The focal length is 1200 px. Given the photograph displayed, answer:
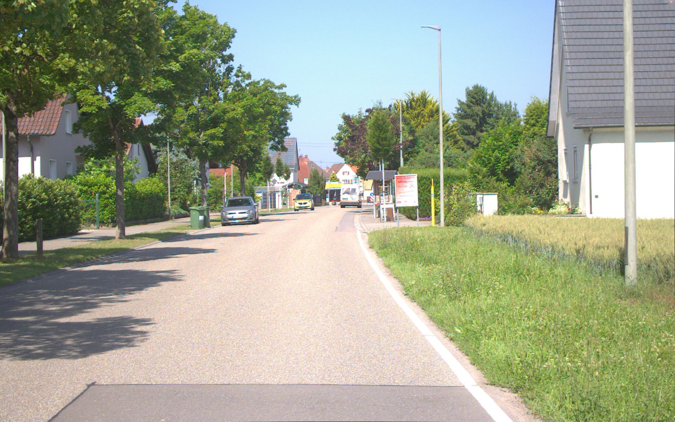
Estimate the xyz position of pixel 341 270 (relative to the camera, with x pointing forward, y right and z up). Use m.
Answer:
(22.85, 0.12, -1.20)

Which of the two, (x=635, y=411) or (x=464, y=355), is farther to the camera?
(x=464, y=355)

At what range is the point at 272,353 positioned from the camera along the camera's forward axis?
11.3 metres

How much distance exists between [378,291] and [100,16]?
9.91 m

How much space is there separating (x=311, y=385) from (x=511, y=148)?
51601 mm

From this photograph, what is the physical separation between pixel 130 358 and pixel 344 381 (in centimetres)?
225

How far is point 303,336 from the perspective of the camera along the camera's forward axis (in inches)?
495

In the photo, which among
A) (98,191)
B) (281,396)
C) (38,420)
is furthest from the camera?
(98,191)

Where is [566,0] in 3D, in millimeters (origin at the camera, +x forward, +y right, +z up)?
(51544, 9900, 8755)

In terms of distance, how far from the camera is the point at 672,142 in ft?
156

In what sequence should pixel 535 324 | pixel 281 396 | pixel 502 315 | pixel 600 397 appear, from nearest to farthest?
1. pixel 600 397
2. pixel 281 396
3. pixel 535 324
4. pixel 502 315

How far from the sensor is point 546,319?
12.2 metres

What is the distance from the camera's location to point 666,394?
8050 millimetres

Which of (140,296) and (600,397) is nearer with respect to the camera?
(600,397)

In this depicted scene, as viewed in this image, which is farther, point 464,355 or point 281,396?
point 464,355

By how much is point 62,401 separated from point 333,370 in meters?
2.50

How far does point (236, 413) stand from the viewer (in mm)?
8267

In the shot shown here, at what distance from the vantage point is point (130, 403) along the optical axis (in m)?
8.66

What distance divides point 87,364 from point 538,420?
4.33m

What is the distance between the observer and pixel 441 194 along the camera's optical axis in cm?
5869

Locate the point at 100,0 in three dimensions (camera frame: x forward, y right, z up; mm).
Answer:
(24457, -4772, 4167)

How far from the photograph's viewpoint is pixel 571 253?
73.3 feet

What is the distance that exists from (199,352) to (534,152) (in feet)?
164
